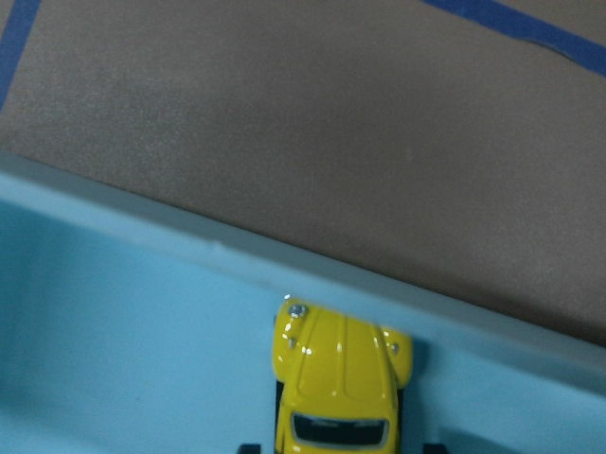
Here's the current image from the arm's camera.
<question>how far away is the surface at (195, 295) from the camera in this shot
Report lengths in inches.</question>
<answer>Approx. 6.7 inches</answer>
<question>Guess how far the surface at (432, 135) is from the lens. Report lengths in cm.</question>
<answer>Approx. 16.5 centimeters</answer>
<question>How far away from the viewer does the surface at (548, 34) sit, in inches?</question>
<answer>Approx. 6.4 inches</answer>
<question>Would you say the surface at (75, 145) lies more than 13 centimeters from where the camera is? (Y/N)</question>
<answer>Y</answer>
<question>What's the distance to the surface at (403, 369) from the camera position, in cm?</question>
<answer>Approx. 14.7 centimeters</answer>
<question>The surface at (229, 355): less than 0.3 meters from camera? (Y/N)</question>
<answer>Y</answer>
